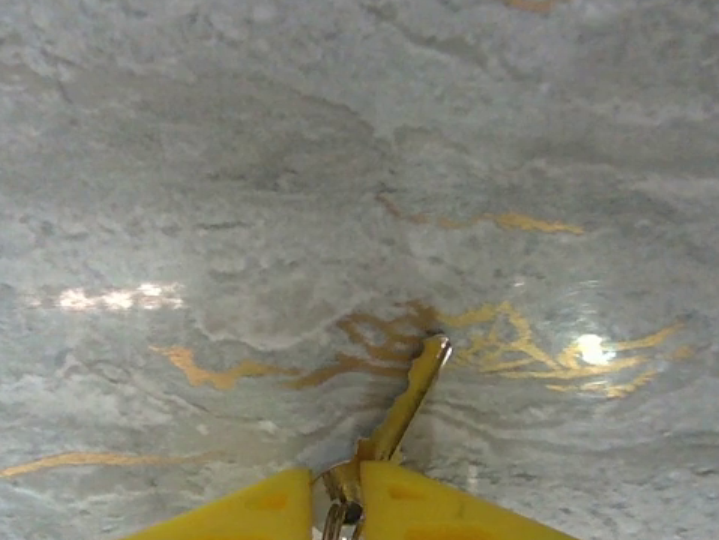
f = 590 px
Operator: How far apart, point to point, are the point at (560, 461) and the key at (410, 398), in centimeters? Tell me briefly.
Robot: About 2.8 cm apart.
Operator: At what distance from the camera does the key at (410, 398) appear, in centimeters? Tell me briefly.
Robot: The camera is 9.0 cm from the key at (410, 398).
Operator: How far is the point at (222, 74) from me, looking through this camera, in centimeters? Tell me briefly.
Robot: 7.3 cm.
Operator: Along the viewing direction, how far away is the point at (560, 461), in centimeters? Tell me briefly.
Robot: 9.6 cm, roughly.
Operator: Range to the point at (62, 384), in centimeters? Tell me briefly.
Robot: I'd say 8.9 cm.
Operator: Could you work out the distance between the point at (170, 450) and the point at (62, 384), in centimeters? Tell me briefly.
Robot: ~2.0 cm
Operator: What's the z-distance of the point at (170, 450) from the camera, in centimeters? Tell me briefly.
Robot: Maybe 9.4 cm.
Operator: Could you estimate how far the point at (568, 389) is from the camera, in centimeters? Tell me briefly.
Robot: 9.1 cm or so.
